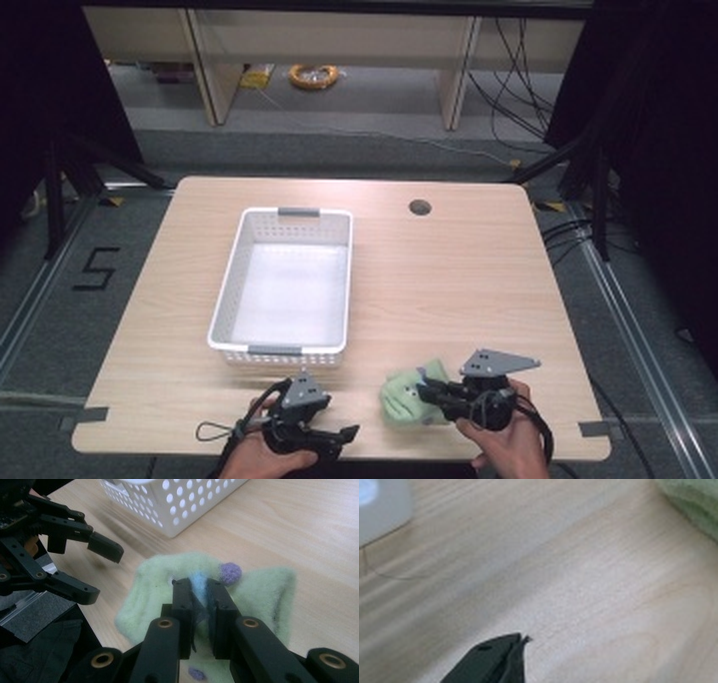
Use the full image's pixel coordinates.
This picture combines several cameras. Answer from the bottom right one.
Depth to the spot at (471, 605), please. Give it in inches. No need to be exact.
~5 in
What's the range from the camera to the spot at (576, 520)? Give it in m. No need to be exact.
~0.15 m
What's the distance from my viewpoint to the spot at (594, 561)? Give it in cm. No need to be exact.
~15 cm
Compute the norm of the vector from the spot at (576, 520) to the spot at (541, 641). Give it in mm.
~48 mm
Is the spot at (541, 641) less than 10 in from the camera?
yes
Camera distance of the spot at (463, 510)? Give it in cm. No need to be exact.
~15 cm
